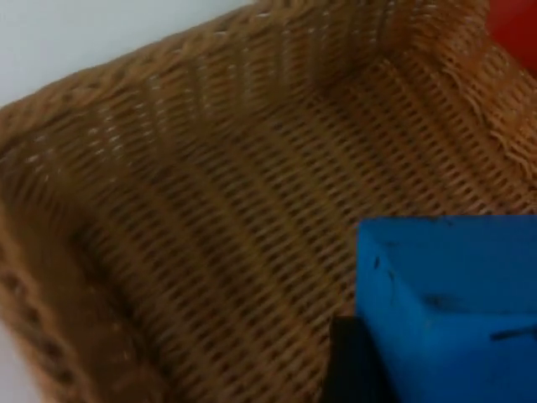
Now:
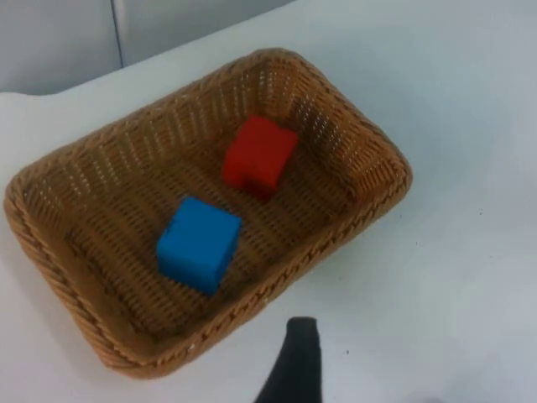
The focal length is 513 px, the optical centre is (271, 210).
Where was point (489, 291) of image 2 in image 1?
out of view
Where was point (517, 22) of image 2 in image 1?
out of view
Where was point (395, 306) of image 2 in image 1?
out of view
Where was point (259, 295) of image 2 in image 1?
out of view
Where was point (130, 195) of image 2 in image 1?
[189, 168]
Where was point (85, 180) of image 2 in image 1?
[116, 138]
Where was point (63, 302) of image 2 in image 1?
out of view
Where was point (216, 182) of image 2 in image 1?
[333, 159]
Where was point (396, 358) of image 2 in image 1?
out of view
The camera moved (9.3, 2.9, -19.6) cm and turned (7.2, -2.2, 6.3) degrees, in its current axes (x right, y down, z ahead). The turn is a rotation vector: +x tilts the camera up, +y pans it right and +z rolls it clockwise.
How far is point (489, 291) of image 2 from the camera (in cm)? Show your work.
Match in image 1: out of view, so can't triangulate
Depth by eye: about 46.9 cm
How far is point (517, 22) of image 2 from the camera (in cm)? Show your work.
Match in image 1: out of view, so can't triangulate
Depth by eye: about 66.3 cm
